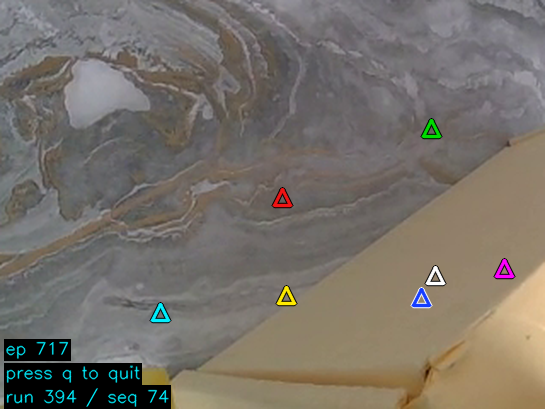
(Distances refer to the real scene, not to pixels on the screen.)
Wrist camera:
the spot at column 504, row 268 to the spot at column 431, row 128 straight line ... 12.5 cm
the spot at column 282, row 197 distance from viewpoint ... 20.1 cm
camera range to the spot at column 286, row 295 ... 19.6 cm
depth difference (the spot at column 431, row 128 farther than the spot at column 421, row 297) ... 10.6 cm
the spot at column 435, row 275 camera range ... 13.4 cm
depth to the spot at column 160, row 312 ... 18.0 cm
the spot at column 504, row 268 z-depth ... 11.3 cm
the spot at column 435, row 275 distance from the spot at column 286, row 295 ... 7.0 cm
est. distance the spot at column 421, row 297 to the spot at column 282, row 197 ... 8.2 cm
